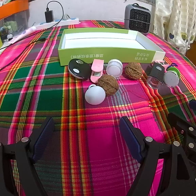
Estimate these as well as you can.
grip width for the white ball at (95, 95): 2.5 cm
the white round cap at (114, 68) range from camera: 15.8 cm
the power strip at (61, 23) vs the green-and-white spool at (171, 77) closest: The green-and-white spool
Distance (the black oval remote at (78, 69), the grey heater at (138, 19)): 36.0 cm
